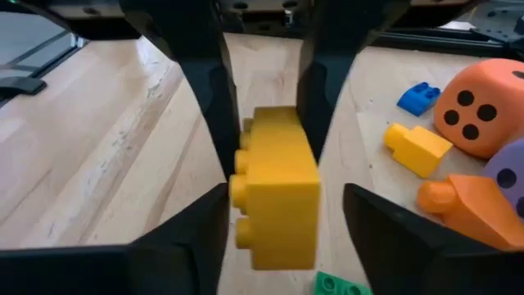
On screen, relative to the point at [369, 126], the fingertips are lower.
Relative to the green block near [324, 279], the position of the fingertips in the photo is higher.
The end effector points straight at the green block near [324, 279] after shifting 3 cm right and 8 cm down.
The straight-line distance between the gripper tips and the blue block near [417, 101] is 30 cm.
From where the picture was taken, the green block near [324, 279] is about 17 cm away.
